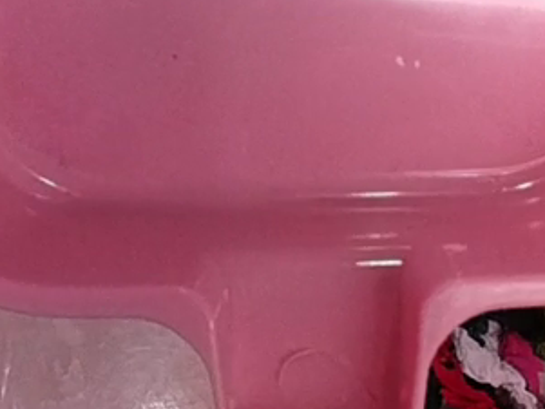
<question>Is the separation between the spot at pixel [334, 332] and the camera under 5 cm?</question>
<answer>no</answer>
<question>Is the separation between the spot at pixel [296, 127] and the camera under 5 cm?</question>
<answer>no</answer>
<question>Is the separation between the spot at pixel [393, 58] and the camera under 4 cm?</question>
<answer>no</answer>
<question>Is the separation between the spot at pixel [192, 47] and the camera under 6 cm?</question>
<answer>no</answer>
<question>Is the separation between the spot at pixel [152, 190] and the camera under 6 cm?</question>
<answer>no</answer>
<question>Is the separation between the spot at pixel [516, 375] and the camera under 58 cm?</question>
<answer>yes</answer>
